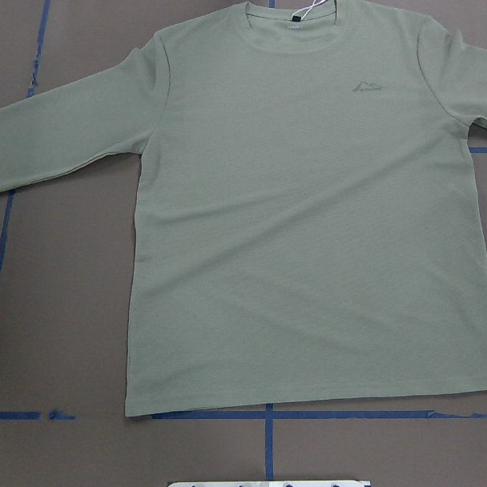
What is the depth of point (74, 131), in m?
0.906
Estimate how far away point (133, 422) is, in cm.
75.6
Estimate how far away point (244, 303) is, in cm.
81.2
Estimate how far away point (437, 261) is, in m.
0.834
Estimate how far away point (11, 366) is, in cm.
77.8
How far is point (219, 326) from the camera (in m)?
0.798
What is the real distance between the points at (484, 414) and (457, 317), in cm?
13.3
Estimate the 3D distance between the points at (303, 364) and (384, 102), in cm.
44.5
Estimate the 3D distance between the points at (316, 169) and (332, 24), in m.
0.281
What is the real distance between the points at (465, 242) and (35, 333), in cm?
64.2
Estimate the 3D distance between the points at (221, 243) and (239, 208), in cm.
6.3
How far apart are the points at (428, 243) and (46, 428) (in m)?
0.595
